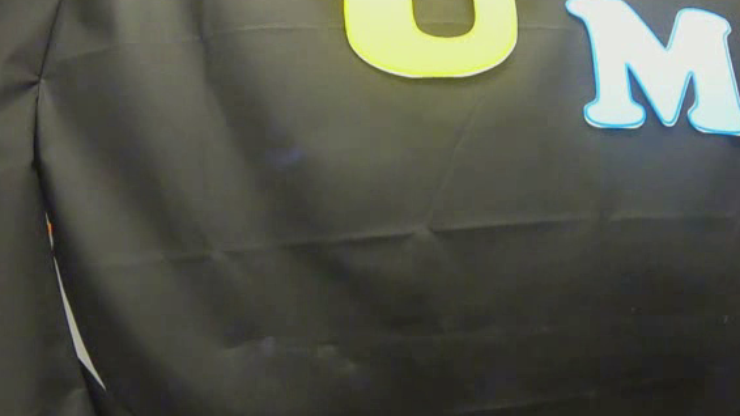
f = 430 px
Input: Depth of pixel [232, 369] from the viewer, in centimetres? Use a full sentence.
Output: Seen from the camera, pixel [232, 369] lies at a depth of 54.6 centimetres.
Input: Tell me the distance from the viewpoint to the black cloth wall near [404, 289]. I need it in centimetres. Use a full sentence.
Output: From the viewpoint of this photo, the black cloth wall near [404, 289] is 58.7 centimetres away.
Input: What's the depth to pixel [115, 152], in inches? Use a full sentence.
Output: In this image, the depth of pixel [115, 152] is roughly 18.6 inches.
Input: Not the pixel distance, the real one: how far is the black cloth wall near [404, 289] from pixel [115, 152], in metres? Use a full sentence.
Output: Pixel [115, 152] lies at a distance from the black cloth wall near [404, 289] of about 0.446 metres.
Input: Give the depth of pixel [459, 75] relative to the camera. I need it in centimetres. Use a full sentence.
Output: The z-distance from the camera to pixel [459, 75] is 56.6 centimetres.
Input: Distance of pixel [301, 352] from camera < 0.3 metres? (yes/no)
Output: no
